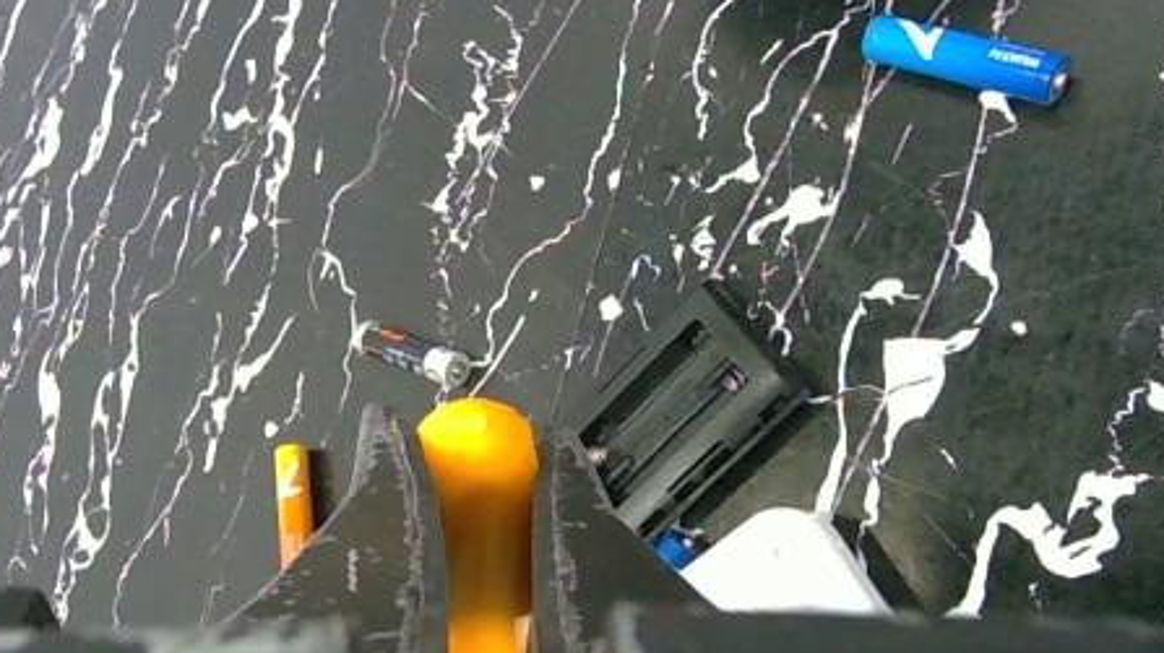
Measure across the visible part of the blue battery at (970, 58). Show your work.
Physical span ≈ 4.4 cm
Edges: (865, 32), (1069, 84)
Span in the image = √((1069 − 865)² + (84 − 32)²) = 211 px
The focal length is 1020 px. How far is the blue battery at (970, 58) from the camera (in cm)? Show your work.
Depth = focal length × physical span ÷ span in the image = 1020 × 4.4 ÷ 211 = 21.3 cm
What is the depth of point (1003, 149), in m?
0.212
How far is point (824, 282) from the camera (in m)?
0.231
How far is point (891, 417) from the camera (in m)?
0.214
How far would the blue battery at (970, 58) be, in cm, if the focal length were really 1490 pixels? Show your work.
Depth = focal length × physical span ÷ span in the image = 1490 × 4.4 ÷ 211 = 31.1 cm
